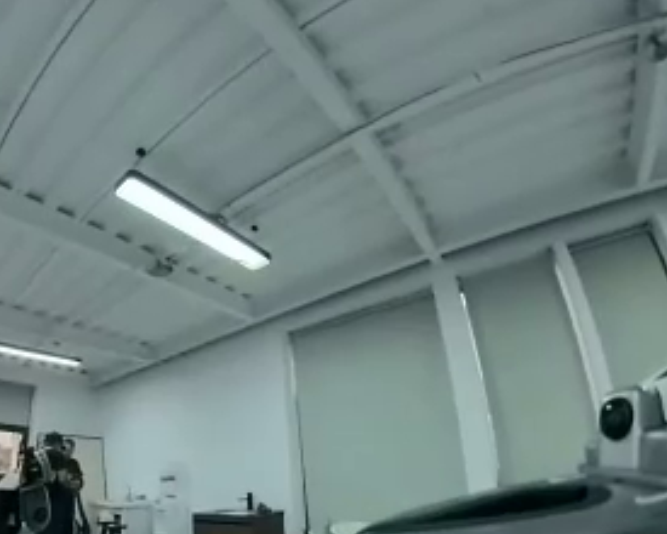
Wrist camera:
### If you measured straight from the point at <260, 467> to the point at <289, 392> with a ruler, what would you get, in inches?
31 inches

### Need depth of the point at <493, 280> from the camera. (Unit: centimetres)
291 centimetres

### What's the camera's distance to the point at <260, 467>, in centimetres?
303 centimetres

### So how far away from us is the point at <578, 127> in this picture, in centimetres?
217 centimetres

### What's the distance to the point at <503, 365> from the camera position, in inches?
103 inches

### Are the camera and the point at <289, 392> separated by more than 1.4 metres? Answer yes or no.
yes

